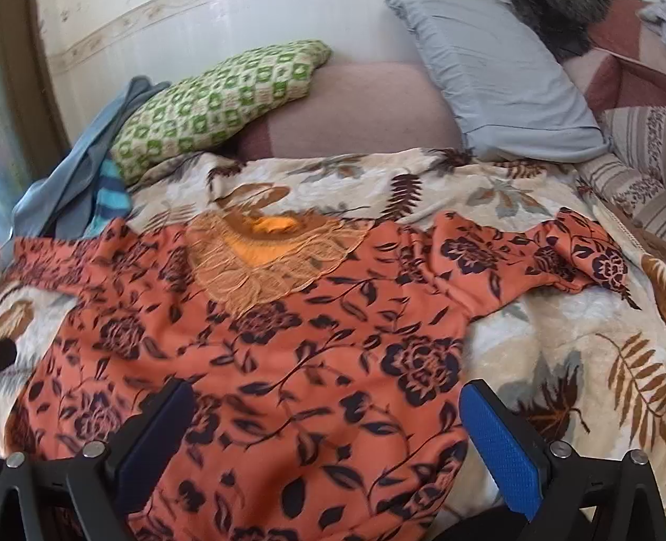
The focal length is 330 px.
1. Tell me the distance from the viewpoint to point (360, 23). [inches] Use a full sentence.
Relative to the camera, point (360, 23) sits at a depth of 30.2 inches.
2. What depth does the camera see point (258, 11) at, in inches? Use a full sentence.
The distance from the camera to point (258, 11) comes out to 29.5 inches.
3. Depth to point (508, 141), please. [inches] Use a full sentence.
Relative to the camera, point (508, 141) sits at a depth of 20.5 inches.
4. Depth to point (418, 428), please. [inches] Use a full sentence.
The distance from the camera to point (418, 428) is 8.7 inches.
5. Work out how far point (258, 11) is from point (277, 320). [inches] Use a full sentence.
The straight-line distance between point (258, 11) and point (277, 320) is 38.5 inches.
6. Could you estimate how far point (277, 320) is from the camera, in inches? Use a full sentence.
From the viewpoint of this photo, point (277, 320) is 12.6 inches away.
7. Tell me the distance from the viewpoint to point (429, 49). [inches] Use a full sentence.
Along the camera's viewing axis, point (429, 49) is 23.8 inches out.
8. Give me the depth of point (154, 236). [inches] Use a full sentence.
The photo places point (154, 236) at a depth of 18.7 inches.
